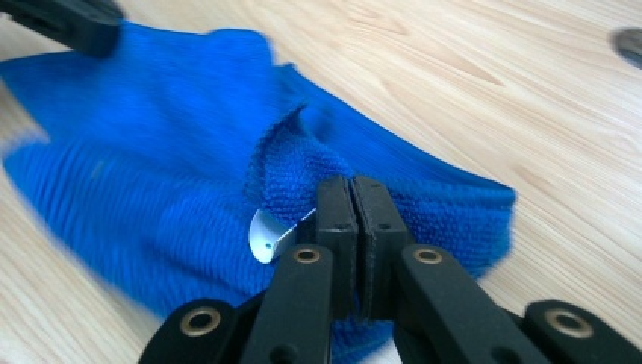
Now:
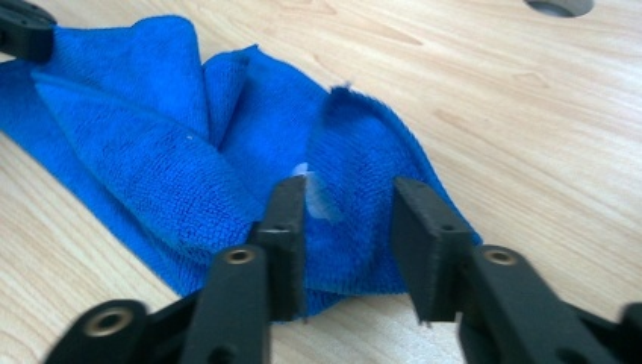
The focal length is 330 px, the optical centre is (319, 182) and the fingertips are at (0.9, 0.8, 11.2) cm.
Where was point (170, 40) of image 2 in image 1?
[248, 59]
